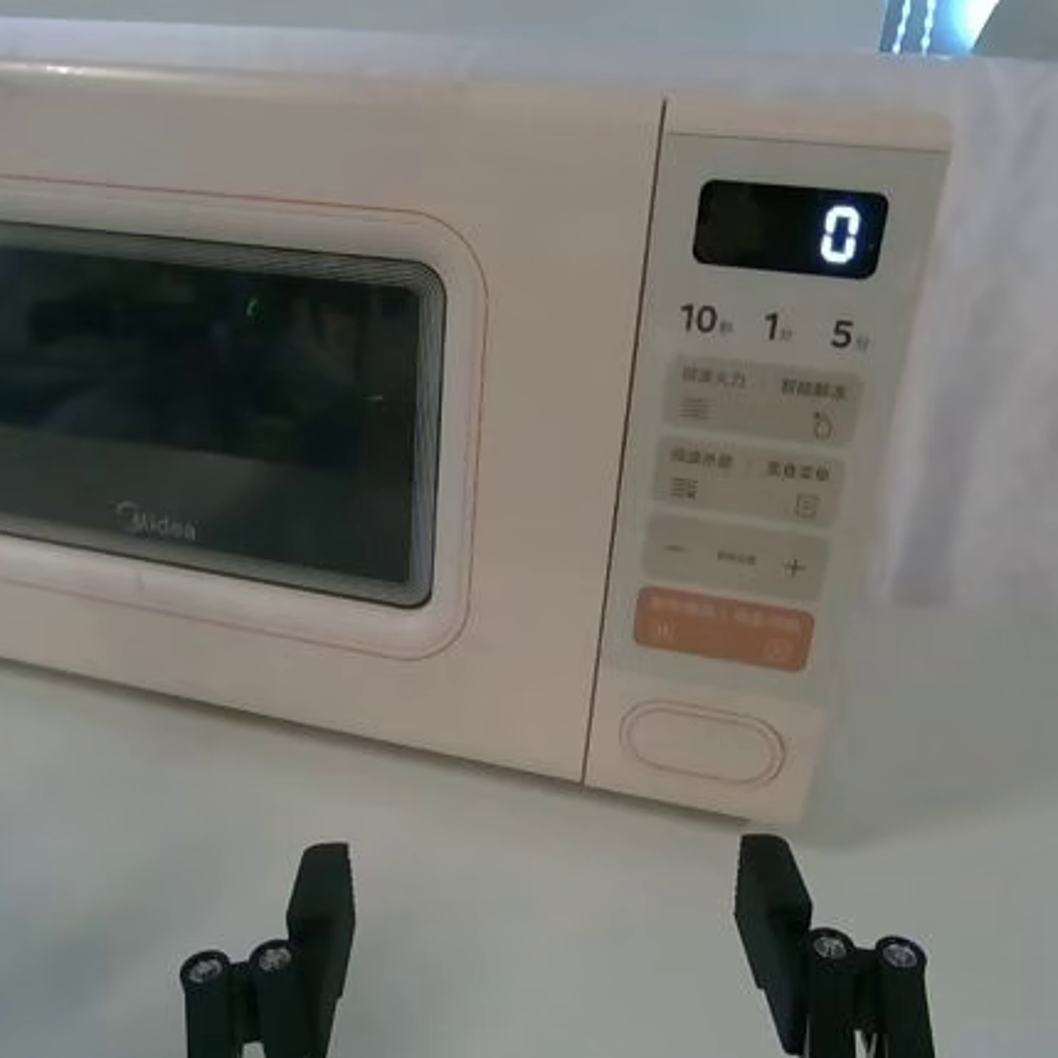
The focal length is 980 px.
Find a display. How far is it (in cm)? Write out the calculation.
Position in the image: (755, 225)
Edge pixels: (698, 221), (882, 237)
Apparent size = sqrt((882 - 698)^2 + (237 - 221)^2) = 185 px
Physical size: about 5.2 cm
Distance from the camera = focal length * physical size / apparent size = 980 * 5.2 / 185 = 27.5 cm
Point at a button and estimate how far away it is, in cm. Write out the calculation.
Position in the image: (728, 748)
Edge pixels: (622, 730), (782, 756)
Apparent size = sqrt((782 - 622)^2 + (756 - 730)^2) = 162 px
Physical size: about 5.7 cm
Distance from the camera = focal length * physical size / apparent size = 980 * 5.7 / 162 = 34.5 cm
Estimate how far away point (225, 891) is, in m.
0.323
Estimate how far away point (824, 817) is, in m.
0.383
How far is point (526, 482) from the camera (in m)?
0.331
